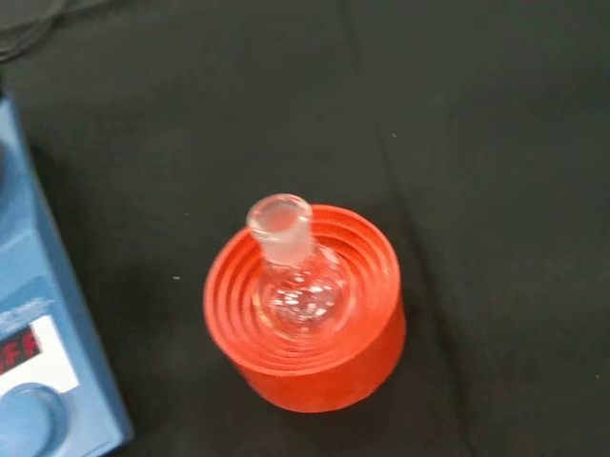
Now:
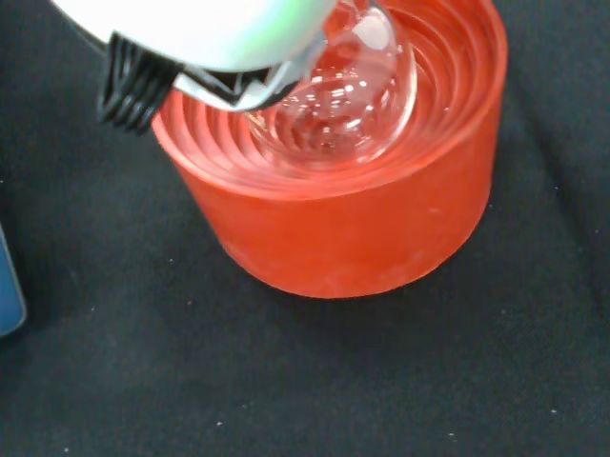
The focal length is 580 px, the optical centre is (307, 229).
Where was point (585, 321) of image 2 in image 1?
[454, 422]
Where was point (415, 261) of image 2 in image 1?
[358, 391]
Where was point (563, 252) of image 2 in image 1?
[444, 379]
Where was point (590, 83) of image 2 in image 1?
[463, 265]
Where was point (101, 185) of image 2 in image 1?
[166, 338]
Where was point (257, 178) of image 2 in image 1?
[268, 355]
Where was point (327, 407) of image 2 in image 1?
out of view
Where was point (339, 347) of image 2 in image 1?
[318, 443]
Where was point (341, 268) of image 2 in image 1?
[317, 400]
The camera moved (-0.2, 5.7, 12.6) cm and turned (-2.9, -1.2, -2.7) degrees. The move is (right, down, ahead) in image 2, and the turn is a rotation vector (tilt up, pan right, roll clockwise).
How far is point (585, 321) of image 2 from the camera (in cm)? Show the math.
Match in image 1: (454, 422)
Lens distortion: small
With the camera's turn undone = (454, 422) rotated by (2.9, 1.2, 2.7) degrees = (456, 398)
Disparity in x = 456 - 585 = -129 px
Pixels from centre = 456 - 307 = 149 px
Depth = (focal length · move right - pixels from centre · move ahead) / disparity = (580 · (-0.2) - 149 · 12.6) / (-129) = (-116 - 1877.4) / (-129) = -1993.4 / (-129) = 15.5 cm
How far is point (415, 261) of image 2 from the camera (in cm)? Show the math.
Match in image 1: (358, 391)
Lens distortion: small
With the camera's turn undone = (358, 391) rotated by (2.9, 1.2, 2.7) degrees = (363, 363)
Disparity in y = 363 - 261 = 102 px
Pixels from centre = 363 - 229 = 134 px
Depth = (focal length · move down - pixels from centre · move ahead) / disparity = (580 · 5.7 - 134 · 12.6) / 102 = (3306 - 1688.4) / 102 = 1617.6 / 102 = 15.9 cm
